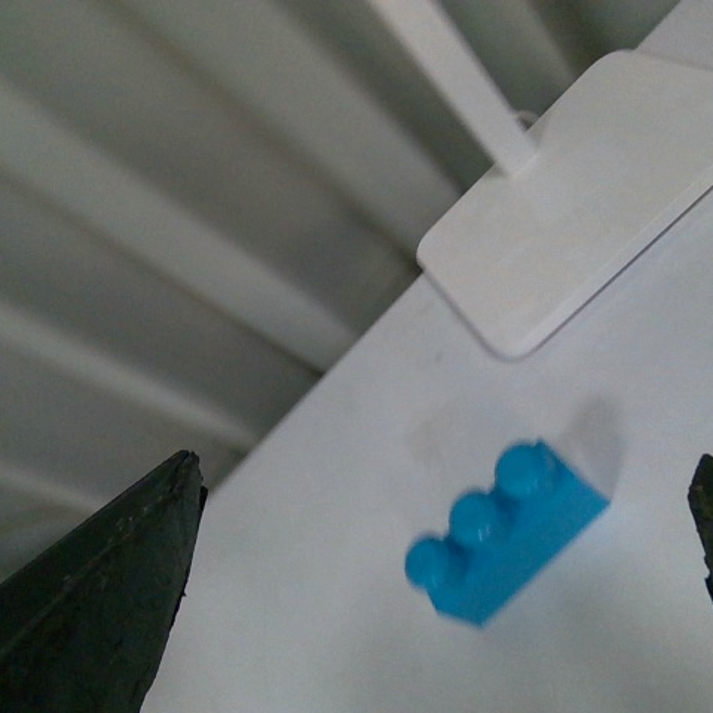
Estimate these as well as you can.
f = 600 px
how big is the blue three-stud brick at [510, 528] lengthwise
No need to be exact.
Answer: about 9 cm
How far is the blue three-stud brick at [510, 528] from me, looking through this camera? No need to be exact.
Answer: about 29 cm
